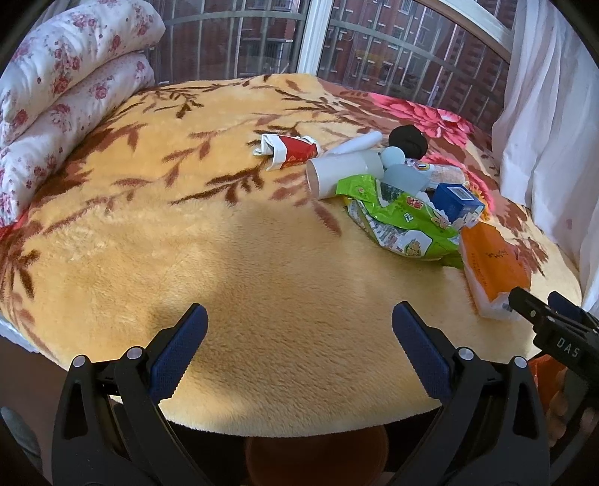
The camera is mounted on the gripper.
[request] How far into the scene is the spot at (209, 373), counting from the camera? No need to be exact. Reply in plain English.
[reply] The distance from the camera to the spot at (209, 373) is 0.11m.
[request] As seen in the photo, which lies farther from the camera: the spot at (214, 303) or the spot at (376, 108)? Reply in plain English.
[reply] Seen from the camera, of the spot at (214, 303) and the spot at (376, 108) the further one is the spot at (376, 108).
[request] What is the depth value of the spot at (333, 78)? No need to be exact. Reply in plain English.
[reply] The distance from the camera to the spot at (333, 78) is 0.62m.
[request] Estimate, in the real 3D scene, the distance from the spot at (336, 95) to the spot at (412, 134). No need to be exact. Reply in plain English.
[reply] Measured in 3D, the distance from the spot at (336, 95) to the spot at (412, 134) is 0.31m.
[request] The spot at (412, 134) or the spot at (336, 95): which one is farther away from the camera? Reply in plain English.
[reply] Of the spot at (412, 134) and the spot at (336, 95), the one with the larger depth is the spot at (336, 95).
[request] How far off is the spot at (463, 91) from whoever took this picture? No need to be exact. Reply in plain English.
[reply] The spot at (463, 91) appears at a camera distance of 0.57m.
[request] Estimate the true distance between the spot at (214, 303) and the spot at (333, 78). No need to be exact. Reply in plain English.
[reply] From the spot at (214, 303) to the spot at (333, 78) it is 0.77m.
